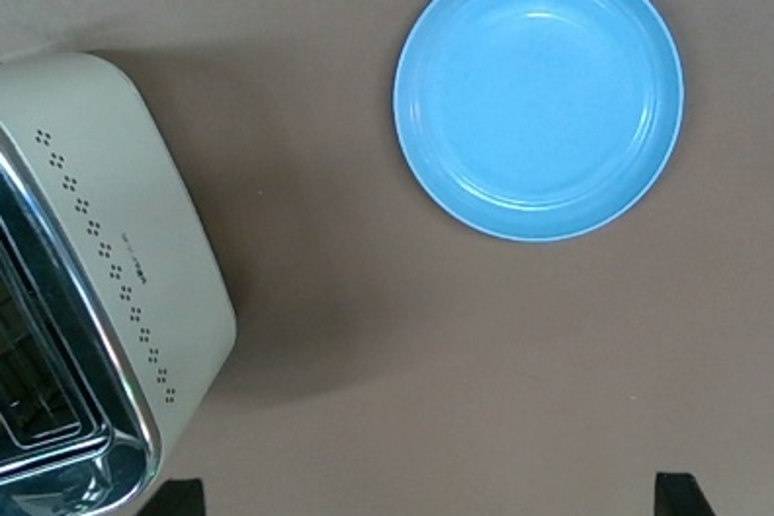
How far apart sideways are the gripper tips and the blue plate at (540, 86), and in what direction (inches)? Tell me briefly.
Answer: Something like 2 inches right.
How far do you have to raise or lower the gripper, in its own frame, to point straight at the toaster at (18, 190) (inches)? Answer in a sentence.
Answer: Go 2 inches up.
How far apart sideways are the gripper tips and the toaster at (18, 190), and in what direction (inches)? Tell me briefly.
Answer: Something like 8 inches left.
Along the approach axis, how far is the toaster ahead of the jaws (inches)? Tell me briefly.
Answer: Roughly 8 inches.
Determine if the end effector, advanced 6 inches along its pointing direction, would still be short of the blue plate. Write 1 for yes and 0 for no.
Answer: 1
